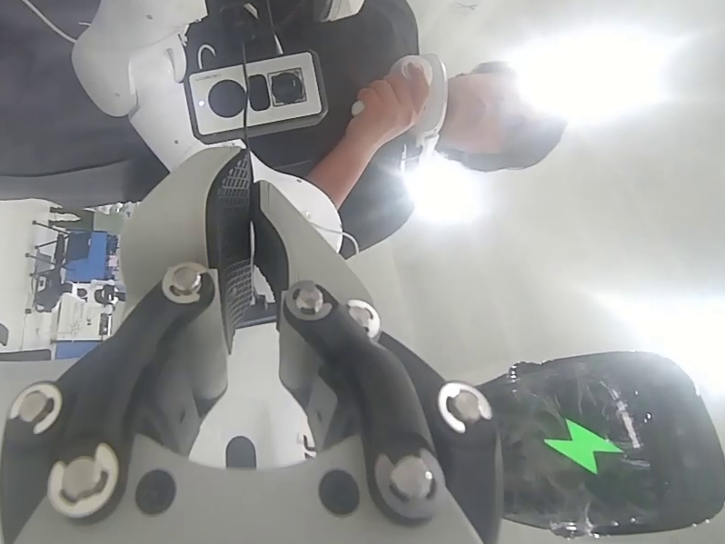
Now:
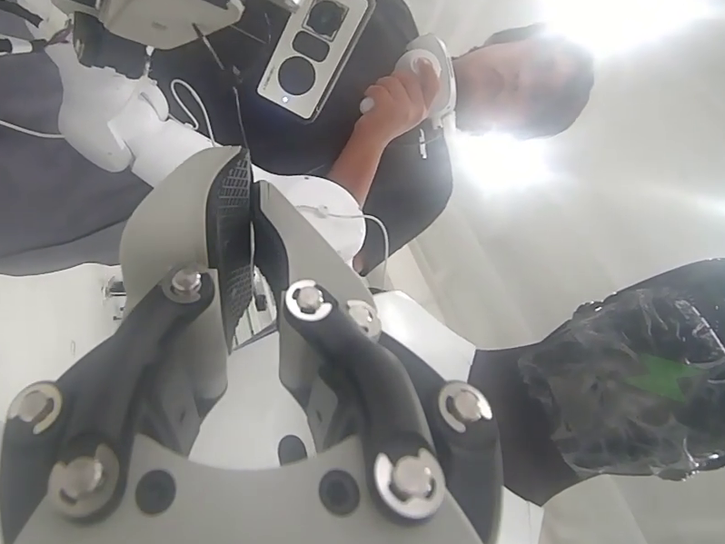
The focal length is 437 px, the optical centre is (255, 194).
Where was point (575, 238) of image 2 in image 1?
[482, 282]
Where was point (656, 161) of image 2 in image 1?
[569, 232]
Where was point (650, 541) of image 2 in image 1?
out of view
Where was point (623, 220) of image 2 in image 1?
[527, 277]
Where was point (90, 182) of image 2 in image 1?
[69, 123]
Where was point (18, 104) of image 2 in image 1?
[8, 17]
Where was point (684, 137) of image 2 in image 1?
[599, 218]
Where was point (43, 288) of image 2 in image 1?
out of view
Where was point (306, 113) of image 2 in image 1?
moved
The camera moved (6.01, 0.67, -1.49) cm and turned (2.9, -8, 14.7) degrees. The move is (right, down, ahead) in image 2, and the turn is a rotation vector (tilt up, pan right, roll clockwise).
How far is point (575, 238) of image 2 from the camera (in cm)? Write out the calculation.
In image 1: (482, 282)
Lens distortion: too large to triangulate
Depth ≈ 415.5 cm
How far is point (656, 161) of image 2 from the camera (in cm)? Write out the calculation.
In image 1: (569, 232)
Lens distortion: too large to triangulate
Depth ≈ 359.5 cm
